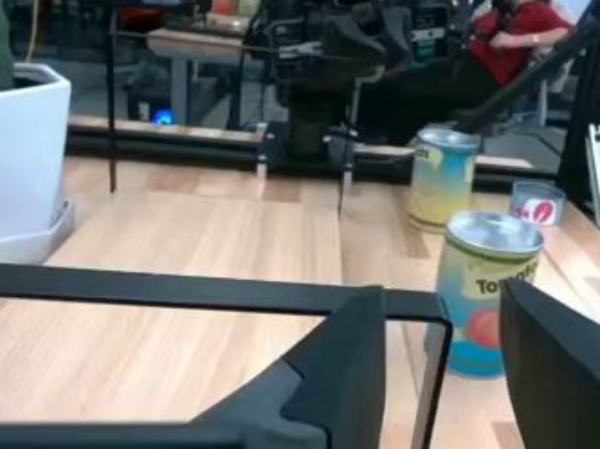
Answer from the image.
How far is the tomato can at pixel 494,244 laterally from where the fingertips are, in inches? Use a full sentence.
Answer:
With respect to the gripper tips, the lateral displacement of the tomato can at pixel 494,244 is 2.3 inches right.
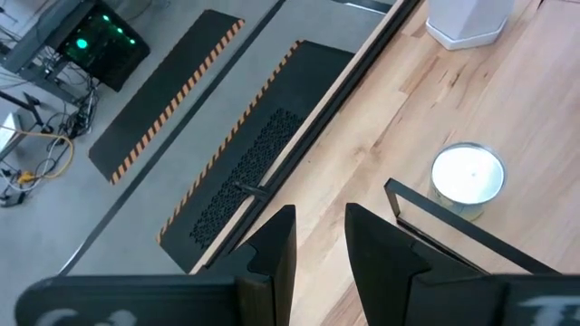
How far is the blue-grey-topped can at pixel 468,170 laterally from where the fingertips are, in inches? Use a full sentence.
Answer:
With respect to the gripper tips, the lateral displacement of the blue-grey-topped can at pixel 468,170 is 6.7 inches right.
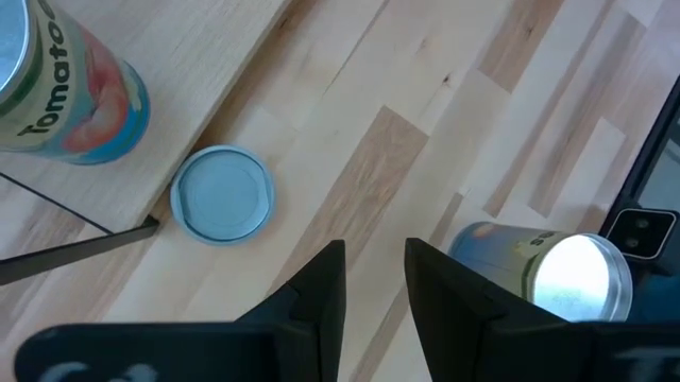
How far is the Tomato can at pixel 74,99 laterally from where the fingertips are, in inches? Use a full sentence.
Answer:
With respect to the gripper tips, the lateral displacement of the Tomato can at pixel 74,99 is 4.6 inches left.
